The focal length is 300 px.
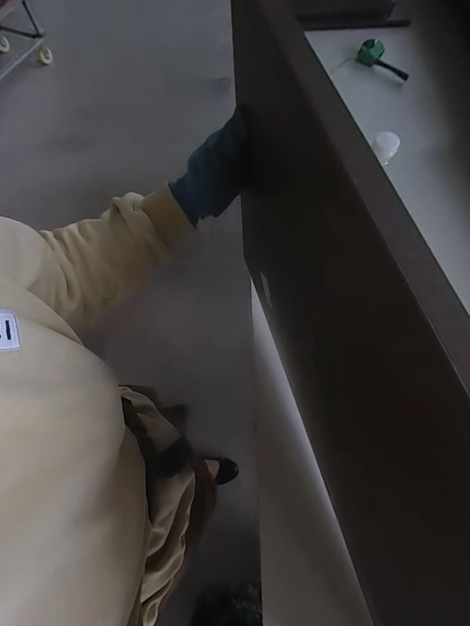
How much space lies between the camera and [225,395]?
1.240 m

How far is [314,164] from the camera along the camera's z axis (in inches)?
16.59

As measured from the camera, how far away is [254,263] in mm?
597

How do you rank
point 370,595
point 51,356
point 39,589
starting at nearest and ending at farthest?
point 39,589 → point 51,356 → point 370,595

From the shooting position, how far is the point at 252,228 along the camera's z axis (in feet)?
1.723

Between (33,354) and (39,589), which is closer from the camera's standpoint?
(39,589)

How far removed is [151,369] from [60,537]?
106.6 centimetres

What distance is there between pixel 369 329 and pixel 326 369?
13.5 cm

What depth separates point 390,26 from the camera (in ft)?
3.540

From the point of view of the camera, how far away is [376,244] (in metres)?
0.576

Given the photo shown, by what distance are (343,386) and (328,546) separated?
313mm

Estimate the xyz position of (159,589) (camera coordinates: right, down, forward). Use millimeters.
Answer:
(-86, 315, 339)

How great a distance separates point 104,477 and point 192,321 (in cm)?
92.0

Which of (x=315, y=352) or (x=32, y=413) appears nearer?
(x=32, y=413)

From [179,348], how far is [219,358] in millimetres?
163

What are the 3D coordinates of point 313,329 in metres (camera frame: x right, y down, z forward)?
(0.184, 0.039, 0.696)

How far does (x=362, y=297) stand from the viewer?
64.4 cm

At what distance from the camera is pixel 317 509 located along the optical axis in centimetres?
60.1

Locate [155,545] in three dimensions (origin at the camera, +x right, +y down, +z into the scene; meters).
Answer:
(-0.086, 0.252, 0.323)

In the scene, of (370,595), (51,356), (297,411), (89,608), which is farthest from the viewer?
(297,411)

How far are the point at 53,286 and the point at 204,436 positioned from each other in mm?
1102

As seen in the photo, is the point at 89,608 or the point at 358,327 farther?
the point at 358,327

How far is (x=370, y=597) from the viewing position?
497 millimetres
